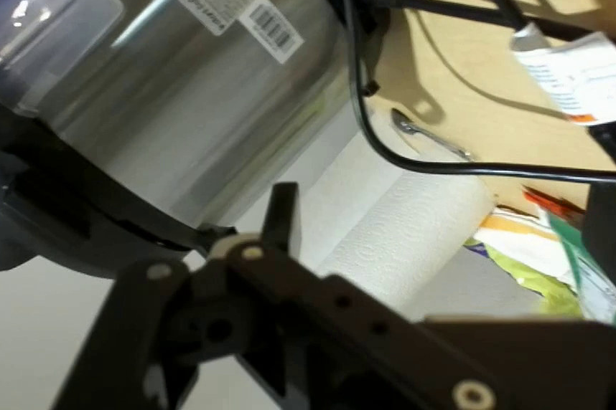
| sensor-to-paper tag @ 262,18 distance (centimetres) | 30.7 |
| the paper tag @ 262,18 measured width (centimetres) | 2.2 |
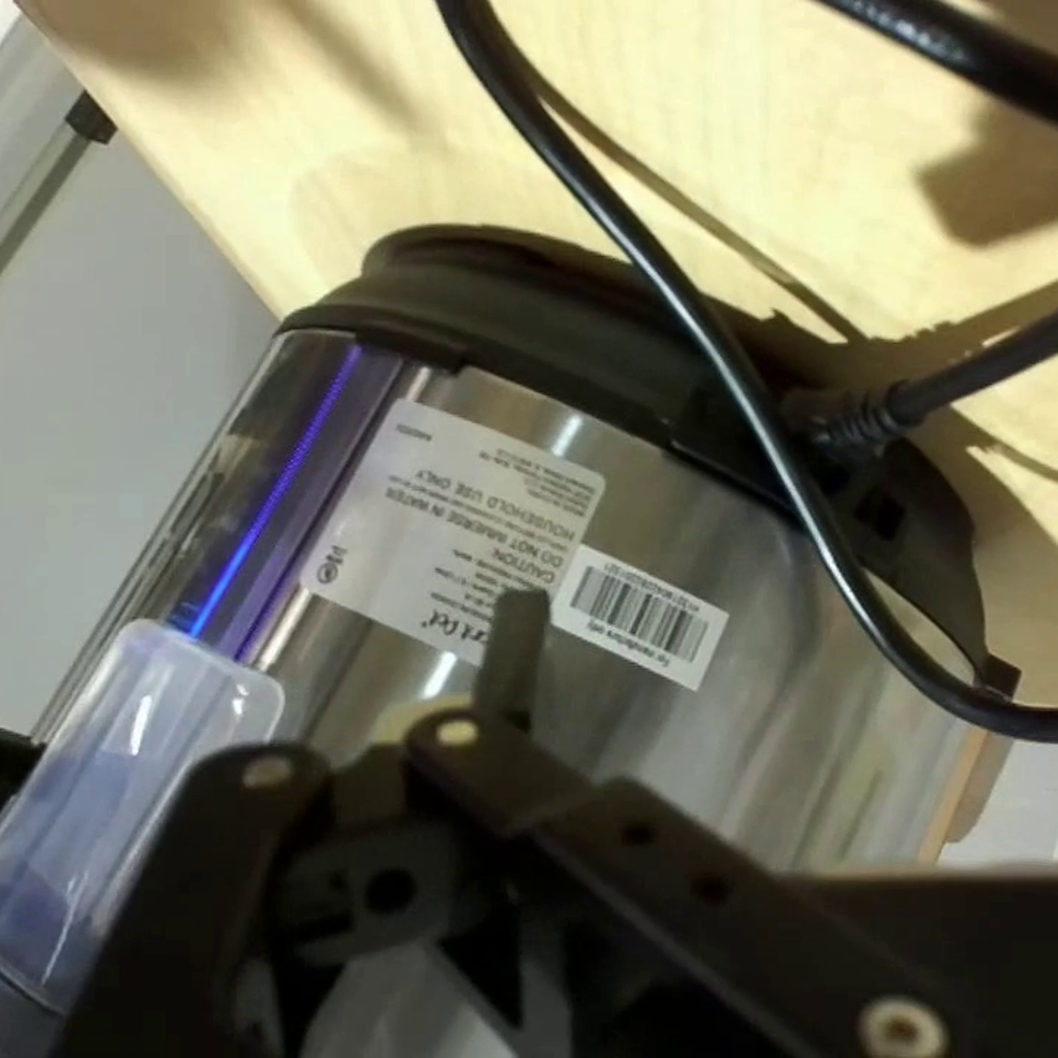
| sensor-to-white paper tag @ 463,512 distance (centimetres) | 25.7 |
| the white paper tag @ 463,512 measured width (centimetres) | 5.8 |
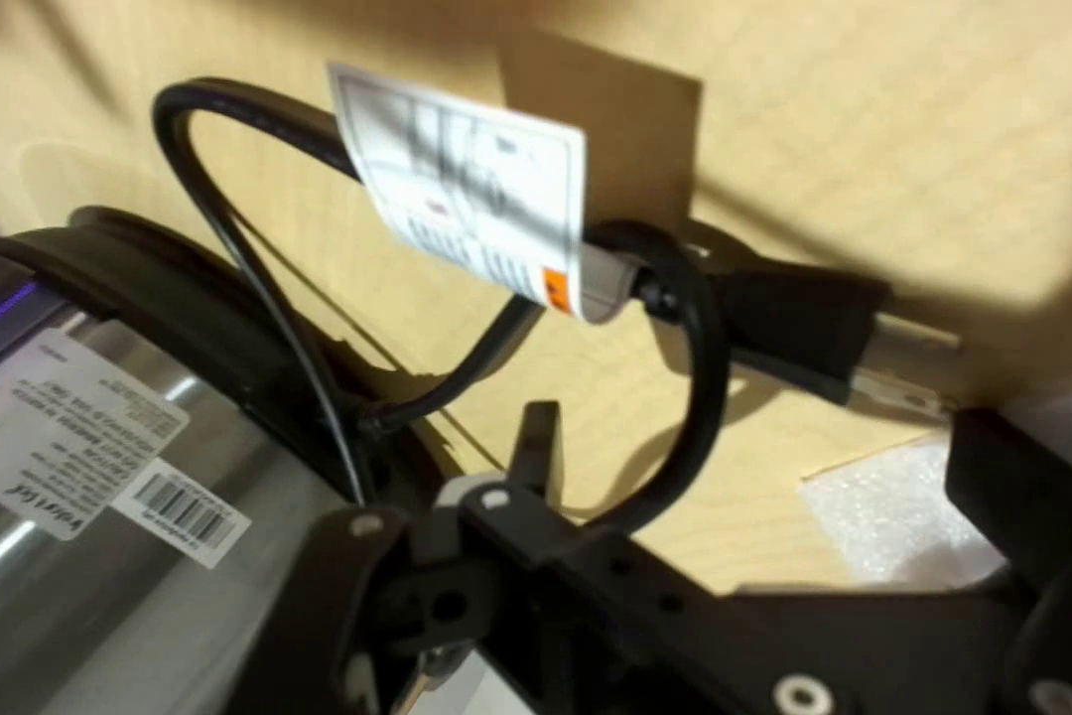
| sensor-to-white paper tag @ 167,502 distance (centimetres) | 25.3 |
